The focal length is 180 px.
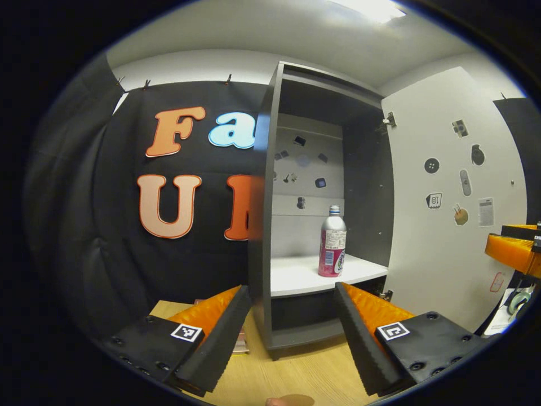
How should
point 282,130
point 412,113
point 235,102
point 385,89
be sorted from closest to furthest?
1. point 412,113
2. point 282,130
3. point 235,102
4. point 385,89

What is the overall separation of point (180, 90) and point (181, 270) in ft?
3.420

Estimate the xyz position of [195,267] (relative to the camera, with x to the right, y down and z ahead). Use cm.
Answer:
(-32.9, 30.6, 68.2)

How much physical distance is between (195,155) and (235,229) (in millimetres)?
397

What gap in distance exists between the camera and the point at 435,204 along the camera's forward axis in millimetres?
267

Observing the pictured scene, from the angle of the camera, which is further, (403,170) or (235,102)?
(235,102)

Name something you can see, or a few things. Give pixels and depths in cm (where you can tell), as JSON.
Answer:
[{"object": "round brown coaster", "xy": [292, 400]}, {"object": "grey cabinet", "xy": [268, 225], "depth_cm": 31.8}, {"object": "wooden table", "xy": [297, 373]}, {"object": "white shelf", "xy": [302, 276], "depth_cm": 39.1}]

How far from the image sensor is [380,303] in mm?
92

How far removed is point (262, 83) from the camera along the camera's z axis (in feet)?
2.713

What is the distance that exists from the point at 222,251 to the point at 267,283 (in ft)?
1.457

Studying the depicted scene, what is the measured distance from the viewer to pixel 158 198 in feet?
2.184

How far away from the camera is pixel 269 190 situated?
1.054 feet

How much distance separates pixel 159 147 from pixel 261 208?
2.213ft

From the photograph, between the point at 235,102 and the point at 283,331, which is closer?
the point at 283,331

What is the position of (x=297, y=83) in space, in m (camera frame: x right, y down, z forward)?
(0.061, -0.362, 0.379)

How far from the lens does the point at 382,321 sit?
7.0cm

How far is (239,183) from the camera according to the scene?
71.5cm

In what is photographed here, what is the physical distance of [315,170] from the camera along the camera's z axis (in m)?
0.643
